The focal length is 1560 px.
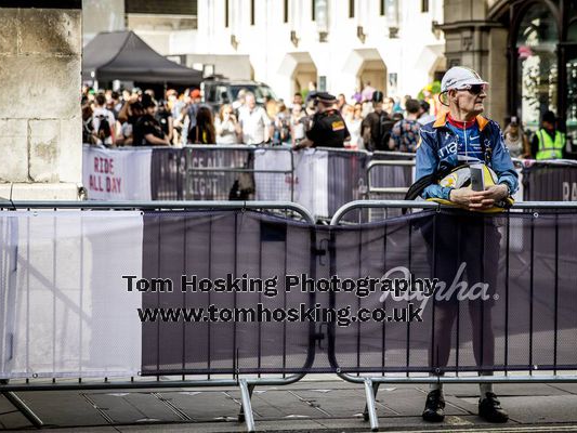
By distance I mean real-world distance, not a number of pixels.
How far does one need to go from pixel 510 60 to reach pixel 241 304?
24172 mm

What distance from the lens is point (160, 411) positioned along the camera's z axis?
343 inches

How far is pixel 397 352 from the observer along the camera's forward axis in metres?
8.50

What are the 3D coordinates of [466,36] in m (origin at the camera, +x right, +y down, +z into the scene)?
(3.72, -3.77, 32.71)

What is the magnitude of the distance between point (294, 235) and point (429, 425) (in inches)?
49.3

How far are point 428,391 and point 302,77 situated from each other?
56.1 m

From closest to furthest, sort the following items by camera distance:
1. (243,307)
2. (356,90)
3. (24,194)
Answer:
(243,307) → (24,194) → (356,90)

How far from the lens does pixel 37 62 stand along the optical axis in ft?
34.3

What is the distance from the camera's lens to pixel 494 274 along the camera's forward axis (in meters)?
8.55

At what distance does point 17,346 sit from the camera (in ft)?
26.9

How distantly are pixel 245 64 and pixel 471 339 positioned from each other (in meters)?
47.1

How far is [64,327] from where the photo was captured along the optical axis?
8228 millimetres

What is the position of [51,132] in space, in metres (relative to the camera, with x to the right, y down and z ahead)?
(-1.59, -0.56, 10.48)

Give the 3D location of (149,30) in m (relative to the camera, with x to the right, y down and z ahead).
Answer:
(-6.38, -8.55, 71.91)

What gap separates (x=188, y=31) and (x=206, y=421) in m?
63.4

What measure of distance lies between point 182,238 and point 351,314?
39.7 inches

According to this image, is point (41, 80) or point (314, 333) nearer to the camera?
point (314, 333)

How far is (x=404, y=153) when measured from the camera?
1899 cm

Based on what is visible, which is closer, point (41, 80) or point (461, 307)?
point (461, 307)

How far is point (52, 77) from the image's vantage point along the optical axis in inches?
413

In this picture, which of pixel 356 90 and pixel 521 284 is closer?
pixel 521 284

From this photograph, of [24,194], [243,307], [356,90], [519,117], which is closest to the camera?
[243,307]

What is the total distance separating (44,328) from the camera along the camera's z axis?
820 cm
